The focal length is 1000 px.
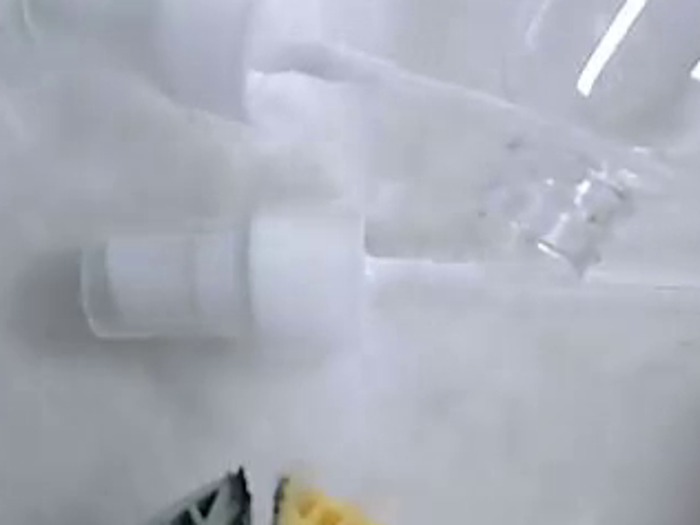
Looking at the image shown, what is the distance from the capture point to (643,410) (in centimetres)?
15.8

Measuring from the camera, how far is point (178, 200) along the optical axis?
0.518 feet

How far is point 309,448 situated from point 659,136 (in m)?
0.073

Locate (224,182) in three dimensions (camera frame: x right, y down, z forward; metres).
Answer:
(-0.020, -0.012, 0.158)

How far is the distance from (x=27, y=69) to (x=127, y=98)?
0.053 feet

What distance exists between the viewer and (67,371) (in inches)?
6.09

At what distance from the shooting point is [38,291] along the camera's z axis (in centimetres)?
15.6

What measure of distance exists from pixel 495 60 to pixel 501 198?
22 mm

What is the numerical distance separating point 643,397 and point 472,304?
0.099 ft

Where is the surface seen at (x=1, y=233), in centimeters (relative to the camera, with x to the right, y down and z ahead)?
(-5.5, -0.5, 15.6)

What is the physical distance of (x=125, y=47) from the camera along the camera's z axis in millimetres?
159

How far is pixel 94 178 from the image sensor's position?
0.518 ft

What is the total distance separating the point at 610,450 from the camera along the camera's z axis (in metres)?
0.157

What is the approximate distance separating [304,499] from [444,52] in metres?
0.075

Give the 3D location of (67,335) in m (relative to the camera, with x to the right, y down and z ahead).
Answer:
(-0.044, 0.011, 0.155)

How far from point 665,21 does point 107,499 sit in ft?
0.377

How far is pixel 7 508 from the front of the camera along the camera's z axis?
0.152 metres

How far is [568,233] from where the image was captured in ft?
0.525
